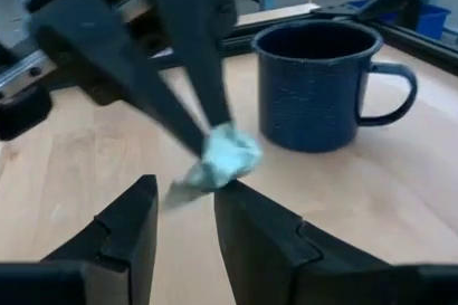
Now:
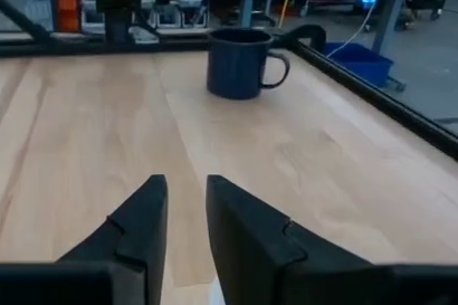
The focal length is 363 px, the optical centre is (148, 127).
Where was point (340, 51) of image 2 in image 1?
hidden
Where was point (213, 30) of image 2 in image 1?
[259, 33]
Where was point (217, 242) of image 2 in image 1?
on the gripper
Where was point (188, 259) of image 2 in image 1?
out of view
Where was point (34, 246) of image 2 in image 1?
out of view
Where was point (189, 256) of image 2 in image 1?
out of view
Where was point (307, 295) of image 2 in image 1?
on the gripper
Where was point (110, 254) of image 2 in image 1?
on the gripper
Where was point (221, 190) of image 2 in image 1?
on the gripper
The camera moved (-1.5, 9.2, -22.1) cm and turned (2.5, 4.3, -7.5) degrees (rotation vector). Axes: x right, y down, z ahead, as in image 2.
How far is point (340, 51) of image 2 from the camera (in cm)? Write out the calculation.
Same point in image 1: hidden, so can't triangulate
Estimated depth ≈ 272.1 cm
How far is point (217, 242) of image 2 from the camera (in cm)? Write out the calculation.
Same point in image 1: it moves with the camera, so can't triangulate
Estimated depth ≈ 9.2 cm
